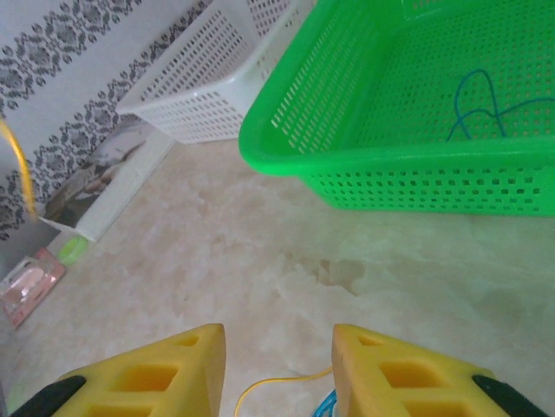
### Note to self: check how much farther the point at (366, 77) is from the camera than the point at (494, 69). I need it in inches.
3 inches

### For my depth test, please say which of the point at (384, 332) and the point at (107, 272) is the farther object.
The point at (107, 272)

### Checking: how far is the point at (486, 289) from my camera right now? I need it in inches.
8 inches

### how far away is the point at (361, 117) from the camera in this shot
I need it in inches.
14 inches

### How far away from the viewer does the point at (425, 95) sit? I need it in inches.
13 inches

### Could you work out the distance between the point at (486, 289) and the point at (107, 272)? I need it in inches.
16 inches

